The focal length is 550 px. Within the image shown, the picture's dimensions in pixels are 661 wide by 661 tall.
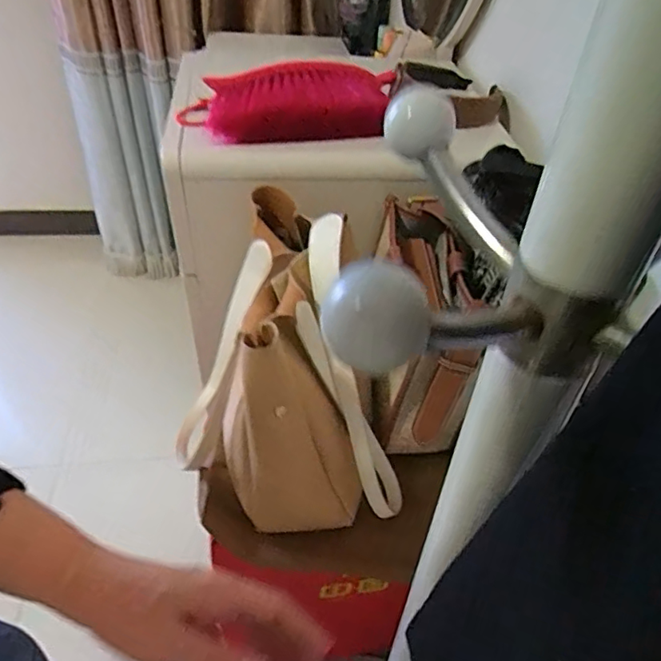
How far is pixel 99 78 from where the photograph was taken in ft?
4.422

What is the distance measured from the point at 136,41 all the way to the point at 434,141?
129.2cm

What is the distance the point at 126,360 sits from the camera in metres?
1.991

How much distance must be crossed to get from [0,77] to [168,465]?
123.2 cm

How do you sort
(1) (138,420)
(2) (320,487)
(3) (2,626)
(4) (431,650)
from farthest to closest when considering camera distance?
1. (1) (138,420)
2. (3) (2,626)
3. (2) (320,487)
4. (4) (431,650)

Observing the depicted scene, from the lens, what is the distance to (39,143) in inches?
61.89

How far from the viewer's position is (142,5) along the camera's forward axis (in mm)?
1225

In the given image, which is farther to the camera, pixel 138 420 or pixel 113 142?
pixel 138 420

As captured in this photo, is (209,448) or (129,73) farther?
(129,73)

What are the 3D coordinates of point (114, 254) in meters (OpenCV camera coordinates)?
(-0.630, -0.218, 1.682)

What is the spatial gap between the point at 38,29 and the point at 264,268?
4.341ft

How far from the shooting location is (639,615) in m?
0.220

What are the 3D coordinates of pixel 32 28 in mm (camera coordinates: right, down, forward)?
(-742, -751, 1476)

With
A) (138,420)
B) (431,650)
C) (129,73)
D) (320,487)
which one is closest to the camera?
(431,650)

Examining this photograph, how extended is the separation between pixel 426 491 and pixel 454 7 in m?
0.980

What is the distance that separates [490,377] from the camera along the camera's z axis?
0.205 meters

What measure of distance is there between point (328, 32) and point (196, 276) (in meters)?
0.844

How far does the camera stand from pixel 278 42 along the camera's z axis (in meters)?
1.276

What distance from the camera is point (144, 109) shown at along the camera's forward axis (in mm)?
1367

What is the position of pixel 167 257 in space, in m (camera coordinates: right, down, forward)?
(-0.466, -0.205, 1.641)

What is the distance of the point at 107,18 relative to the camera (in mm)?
1270

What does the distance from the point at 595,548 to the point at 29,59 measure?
1716mm

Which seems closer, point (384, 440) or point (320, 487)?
point (320, 487)
